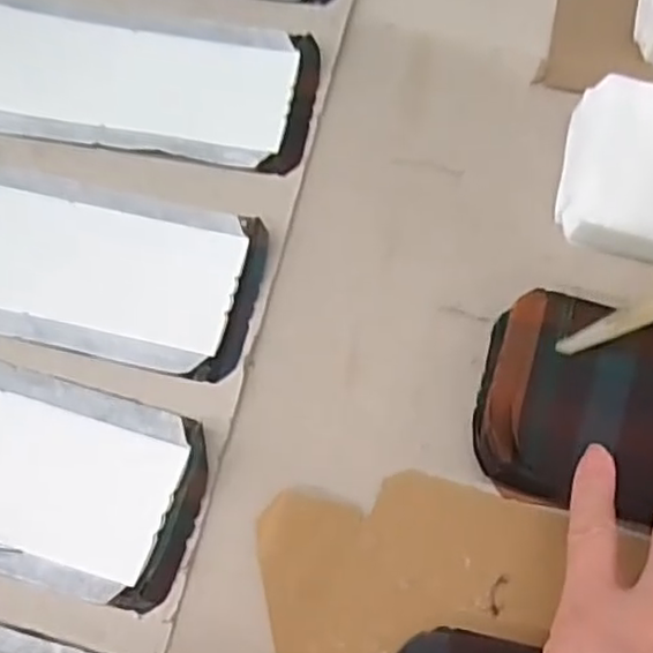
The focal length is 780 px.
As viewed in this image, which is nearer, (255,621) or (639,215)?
(255,621)

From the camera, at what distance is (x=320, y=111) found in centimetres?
35.0

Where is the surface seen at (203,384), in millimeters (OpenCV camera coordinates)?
(-46, 23, 300)

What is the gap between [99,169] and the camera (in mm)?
340

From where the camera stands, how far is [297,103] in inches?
13.77

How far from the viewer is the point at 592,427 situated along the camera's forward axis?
0.27 m

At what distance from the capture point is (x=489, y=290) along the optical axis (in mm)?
317

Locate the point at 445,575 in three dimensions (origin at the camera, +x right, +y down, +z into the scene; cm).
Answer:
(4.3, 8.9, 27.3)

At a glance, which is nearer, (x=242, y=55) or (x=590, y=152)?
(x=590, y=152)

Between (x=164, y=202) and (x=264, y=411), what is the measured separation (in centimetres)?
10.0

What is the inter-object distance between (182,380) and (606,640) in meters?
0.18

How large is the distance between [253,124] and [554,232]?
0.444ft

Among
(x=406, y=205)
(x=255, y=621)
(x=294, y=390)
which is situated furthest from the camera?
(x=406, y=205)

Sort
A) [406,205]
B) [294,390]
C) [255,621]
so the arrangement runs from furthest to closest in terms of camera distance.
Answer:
[406,205] > [294,390] > [255,621]

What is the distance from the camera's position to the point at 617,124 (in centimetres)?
32.6

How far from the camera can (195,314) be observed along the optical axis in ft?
1.01

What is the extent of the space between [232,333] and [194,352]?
0.02 metres

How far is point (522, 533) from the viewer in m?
0.28

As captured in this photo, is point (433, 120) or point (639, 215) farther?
point (433, 120)

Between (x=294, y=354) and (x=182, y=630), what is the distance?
4.29 inches

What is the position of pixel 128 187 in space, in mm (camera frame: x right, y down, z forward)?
(-81, -56, 336)

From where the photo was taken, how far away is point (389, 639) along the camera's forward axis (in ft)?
0.87
